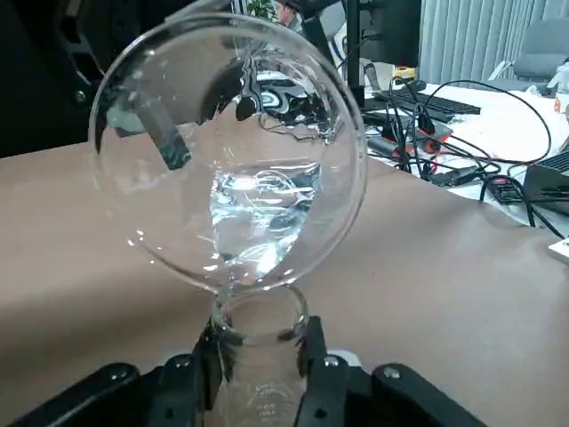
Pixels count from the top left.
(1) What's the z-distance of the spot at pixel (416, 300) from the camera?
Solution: ~0.348 meters.
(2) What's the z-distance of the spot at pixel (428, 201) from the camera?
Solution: ~0.533 meters.
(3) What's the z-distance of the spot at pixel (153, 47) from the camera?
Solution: ~0.176 meters.
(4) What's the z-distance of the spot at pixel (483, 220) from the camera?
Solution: ~0.466 meters.
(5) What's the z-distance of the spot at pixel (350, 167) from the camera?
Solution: ~0.187 meters.
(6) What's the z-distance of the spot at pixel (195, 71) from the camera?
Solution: ~0.185 meters.
